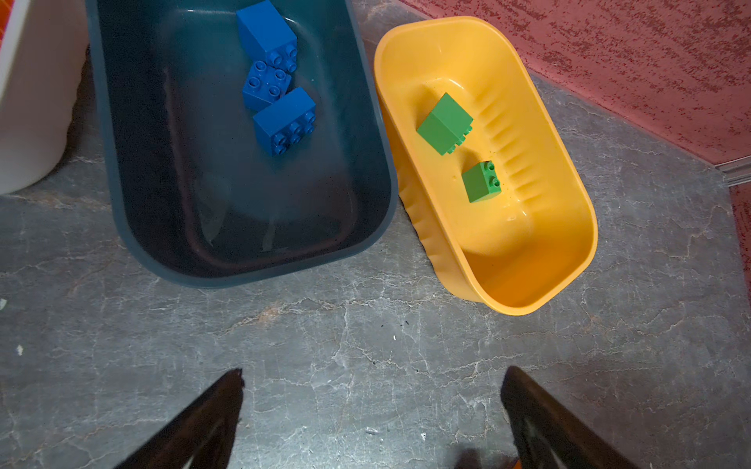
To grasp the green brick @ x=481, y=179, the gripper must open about 3.2 centimetres.
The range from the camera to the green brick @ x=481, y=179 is 26.6 centimetres.
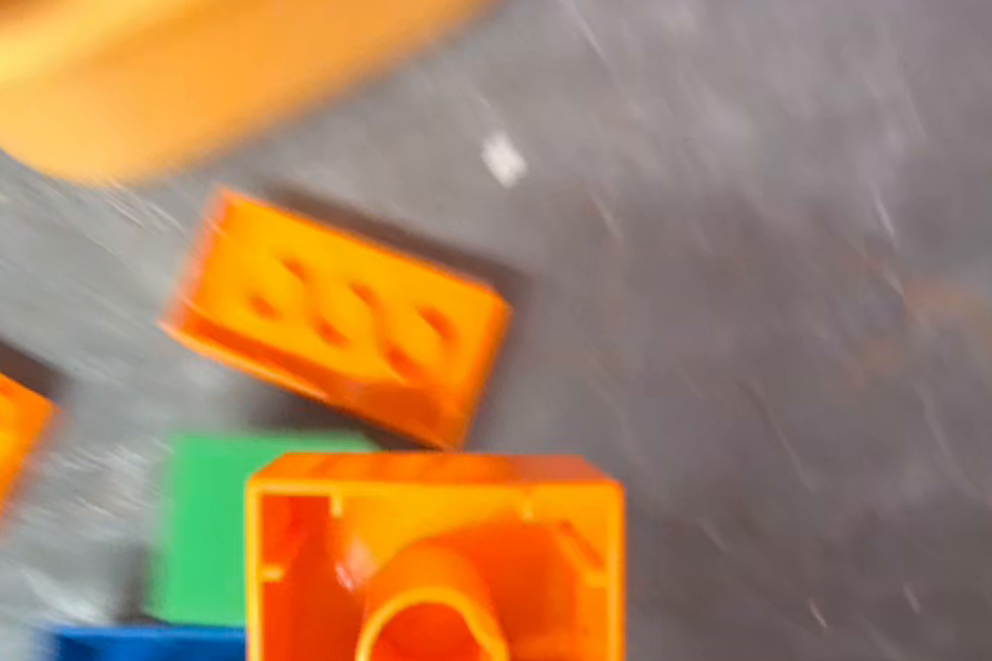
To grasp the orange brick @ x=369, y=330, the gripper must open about 3.3 centimetres.
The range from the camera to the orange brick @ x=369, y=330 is 17.6 centimetres.
